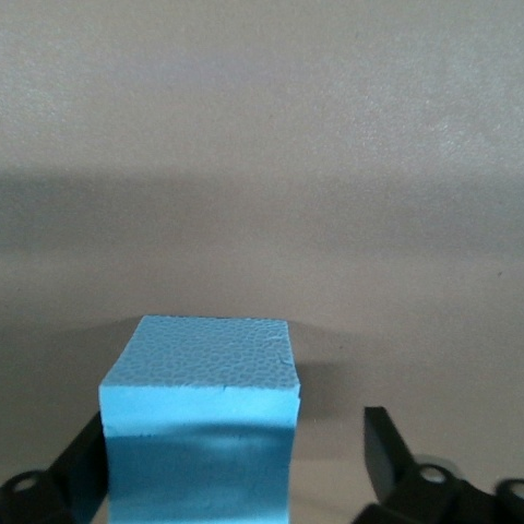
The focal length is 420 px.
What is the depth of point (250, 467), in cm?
12.8
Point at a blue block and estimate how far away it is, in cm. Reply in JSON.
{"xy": [199, 397], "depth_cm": 12.2}
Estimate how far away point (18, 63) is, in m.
0.15
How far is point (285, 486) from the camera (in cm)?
13.1
